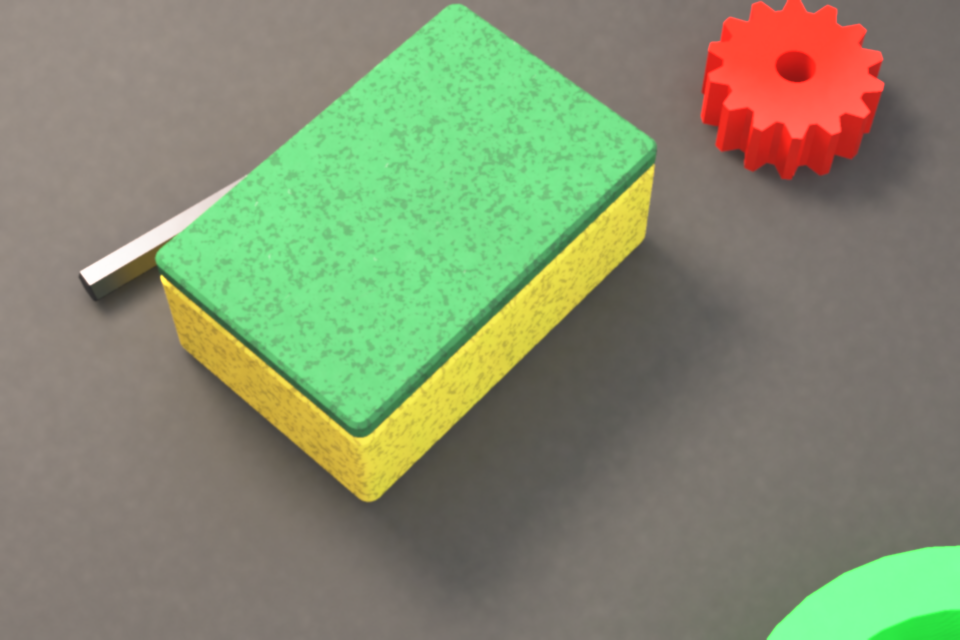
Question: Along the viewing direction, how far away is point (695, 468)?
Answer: 15.1 inches.

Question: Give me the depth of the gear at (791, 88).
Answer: 16.3 inches.

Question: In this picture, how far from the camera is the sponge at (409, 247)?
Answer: 14.5 inches.

